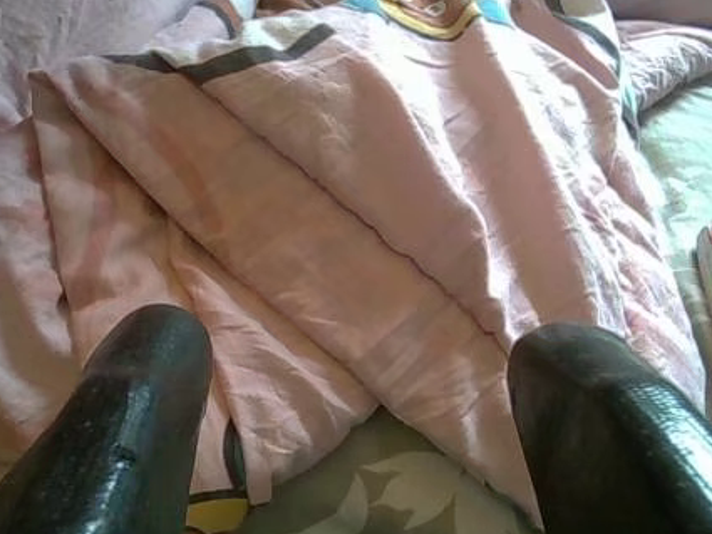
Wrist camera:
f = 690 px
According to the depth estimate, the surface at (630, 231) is 39.3 cm from the camera.
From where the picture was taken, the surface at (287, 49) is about 31.9 cm away.
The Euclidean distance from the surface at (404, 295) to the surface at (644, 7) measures 43.2 cm.
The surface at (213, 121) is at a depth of 30.6 cm.
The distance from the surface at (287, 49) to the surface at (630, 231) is 21.9 cm.
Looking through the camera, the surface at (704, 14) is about 61.2 cm away.
